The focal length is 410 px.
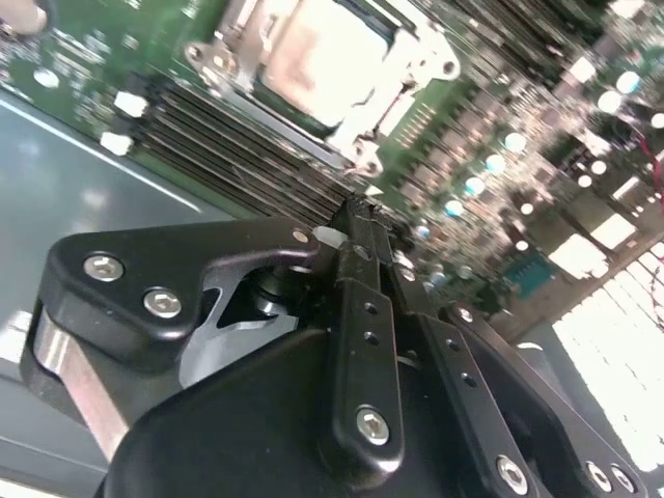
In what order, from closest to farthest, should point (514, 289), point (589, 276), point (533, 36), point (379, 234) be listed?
point (379, 234) < point (533, 36) < point (589, 276) < point (514, 289)

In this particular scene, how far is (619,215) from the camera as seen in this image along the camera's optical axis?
18.5 centimetres

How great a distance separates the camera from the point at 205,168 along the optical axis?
20.3 centimetres

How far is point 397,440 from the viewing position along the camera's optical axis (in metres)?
0.06

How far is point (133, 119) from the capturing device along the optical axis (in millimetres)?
178

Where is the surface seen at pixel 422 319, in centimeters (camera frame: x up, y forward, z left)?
(-1.7, 10.0, -2.2)

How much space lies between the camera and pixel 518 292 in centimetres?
23.4

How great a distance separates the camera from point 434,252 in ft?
0.75

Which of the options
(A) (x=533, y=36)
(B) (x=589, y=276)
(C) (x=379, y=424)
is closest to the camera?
(C) (x=379, y=424)

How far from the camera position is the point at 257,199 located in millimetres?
213

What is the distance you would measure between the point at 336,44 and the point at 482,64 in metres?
0.06

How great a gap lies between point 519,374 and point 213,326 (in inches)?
2.91

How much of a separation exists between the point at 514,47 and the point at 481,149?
0.05 metres

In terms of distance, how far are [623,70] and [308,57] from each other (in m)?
0.14

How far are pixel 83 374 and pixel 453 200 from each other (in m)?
0.18

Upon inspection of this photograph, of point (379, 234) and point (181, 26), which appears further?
point (181, 26)

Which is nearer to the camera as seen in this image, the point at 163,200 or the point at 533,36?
the point at 533,36

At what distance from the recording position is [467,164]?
0.20 metres

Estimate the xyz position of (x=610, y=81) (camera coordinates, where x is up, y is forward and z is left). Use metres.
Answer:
(0.072, 0.177, -0.122)

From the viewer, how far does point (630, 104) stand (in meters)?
0.18

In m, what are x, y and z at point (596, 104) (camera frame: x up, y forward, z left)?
(0.065, 0.184, -0.120)

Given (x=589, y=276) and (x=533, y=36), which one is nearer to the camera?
(x=533, y=36)

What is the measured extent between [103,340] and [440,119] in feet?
0.55
